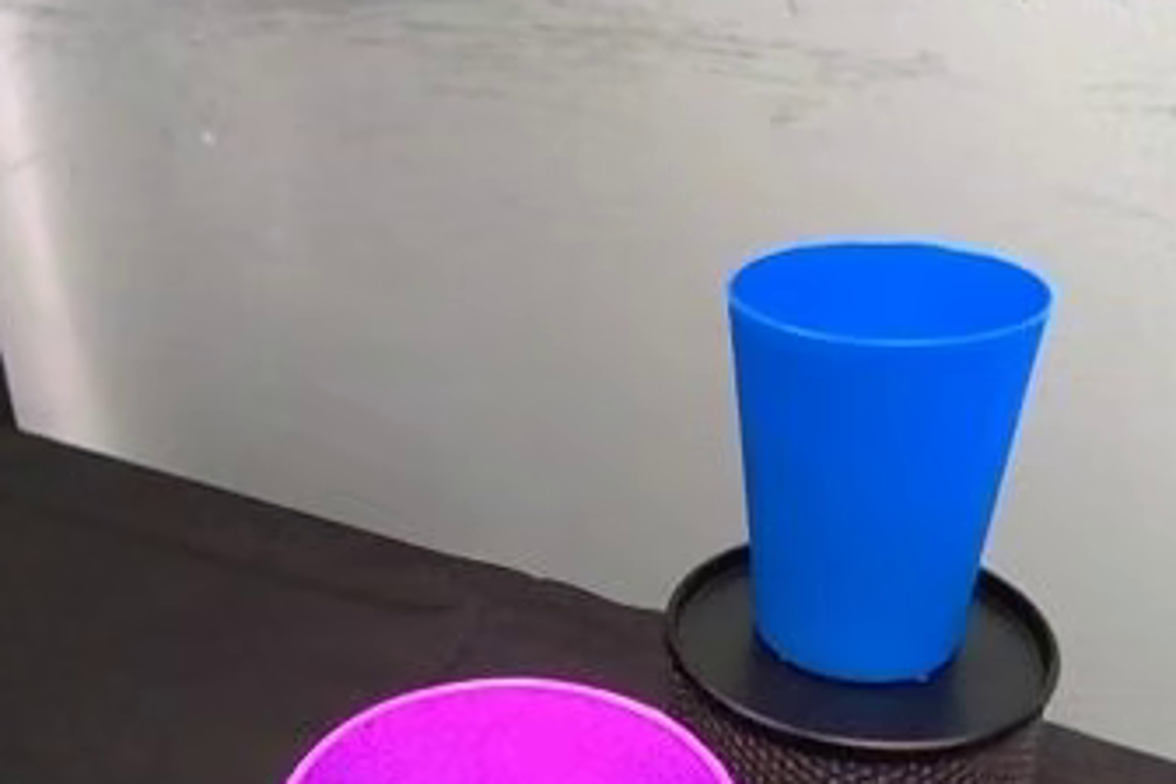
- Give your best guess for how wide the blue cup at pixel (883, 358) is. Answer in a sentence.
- The estimated width of the blue cup at pixel (883, 358) is 0.051 metres.
